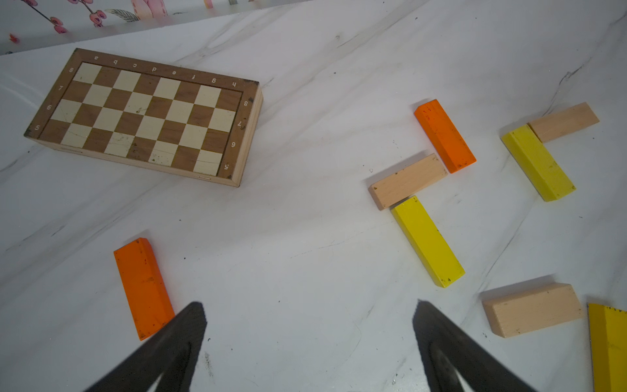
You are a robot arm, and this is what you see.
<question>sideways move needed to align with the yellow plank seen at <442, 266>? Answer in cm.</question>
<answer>Close to 13.7 cm right.</answer>
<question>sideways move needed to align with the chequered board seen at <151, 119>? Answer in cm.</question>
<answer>Close to 18.2 cm left.</answer>
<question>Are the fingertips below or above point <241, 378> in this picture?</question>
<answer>In the picture, the fingertips are above point <241, 378>.</answer>
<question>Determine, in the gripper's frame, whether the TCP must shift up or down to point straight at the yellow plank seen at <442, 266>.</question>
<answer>To aim directly at the yellow plank seen at <442, 266>, the end effector must shift, in its own frame, down.</answer>
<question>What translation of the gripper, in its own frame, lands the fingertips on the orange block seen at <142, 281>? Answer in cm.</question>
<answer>It's 16.8 cm left, 8.7 cm down and 9.6 cm forward.</answer>
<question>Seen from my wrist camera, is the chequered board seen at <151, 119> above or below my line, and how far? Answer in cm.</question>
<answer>Approximately 4.3 cm up.</answer>
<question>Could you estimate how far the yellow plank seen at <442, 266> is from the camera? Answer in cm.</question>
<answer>It's 22.8 cm away.</answer>
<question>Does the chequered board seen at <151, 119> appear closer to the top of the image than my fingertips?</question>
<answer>Yes.</answer>
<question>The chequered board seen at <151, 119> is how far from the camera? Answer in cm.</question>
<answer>I'd say 25.1 cm.</answer>
